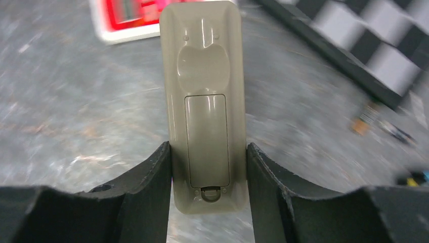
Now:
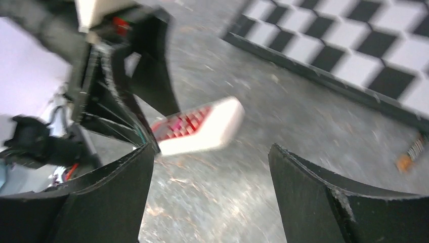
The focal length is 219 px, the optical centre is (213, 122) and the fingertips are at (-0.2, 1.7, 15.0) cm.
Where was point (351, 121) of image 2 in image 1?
[319, 82]
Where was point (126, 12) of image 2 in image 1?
out of view
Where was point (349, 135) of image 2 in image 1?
[316, 98]
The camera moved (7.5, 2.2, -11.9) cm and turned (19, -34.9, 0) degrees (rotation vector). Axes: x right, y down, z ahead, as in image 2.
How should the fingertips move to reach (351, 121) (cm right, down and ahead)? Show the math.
Match in image 1: (319, 82)
Lens distortion: small
With the camera's turn undone = (319, 82) rotated by (-19, 34.9, 0) degrees = (600, 156)
Shift in x = 600 − 351 = 249 px
Pixels from centre = 600 − 213 = 387 px
Depth = (focal length × move right − pixels from centre × move ahead) ÷ shift = (219 × 7.5 − 387 × (-11.9)) ÷ 249 = (1642.5 − (-4605.3)) ÷ 249 = 6247.8 ÷ 249 = 25.1 cm
Right of the camera = (x − centre x) × depth ÷ focal length = (351 − 213) × 25.1 ÷ 219 = 15.8 cm
Down from the camera = (y − centre y) × depth ÷ focal length = (121 − 122) × 25.1 ÷ 219 = -0.1 cm
Offset = (right, down, depth) − fingertips = (15.8, -0.1, 25.1) − (-0.2, 1.7, 15.0) = (16.0, -1.8, 10.1) cm
Between the fingers? no
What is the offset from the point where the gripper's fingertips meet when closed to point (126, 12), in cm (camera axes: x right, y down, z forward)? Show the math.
Match in image 1: out of view, so can't triangulate
Estimated depth ≈ 17.5 cm
Right of the camera = (x − centre x) × depth ÷ focal length = (126 − 213) × 17.5 ÷ 219 = -7.0 cm
Down from the camera = (y − centre y) × depth ÷ focal length = (12 − 122) × 17.5 ÷ 219 = -8.8 cm
Offset = (right, down, depth) − fingertips = (-7.0, -8.8, 17.5) − (-0.2, 1.7, 15.0) = (-6.8, -10.5, 2.5) cm
Between the fingers? no
